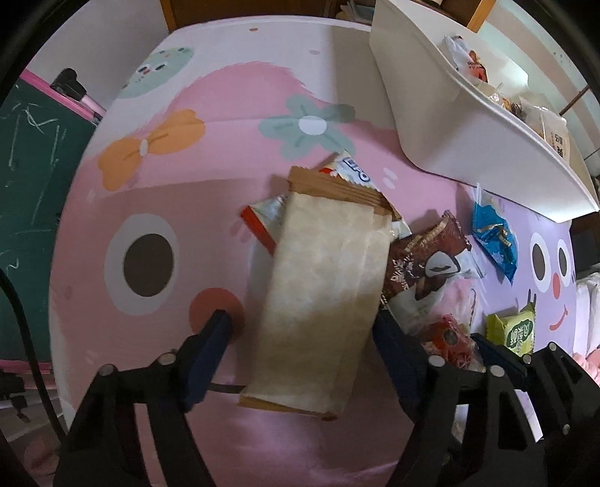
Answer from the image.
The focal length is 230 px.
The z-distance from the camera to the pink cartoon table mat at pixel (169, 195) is 0.136 m.
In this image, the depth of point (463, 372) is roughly 0.062 m.
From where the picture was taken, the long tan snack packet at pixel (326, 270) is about 0.105 m away.
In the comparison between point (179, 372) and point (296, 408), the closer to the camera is point (179, 372).
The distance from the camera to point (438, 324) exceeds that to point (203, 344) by 0.026 m.
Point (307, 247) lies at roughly 0.106 m from the camera.
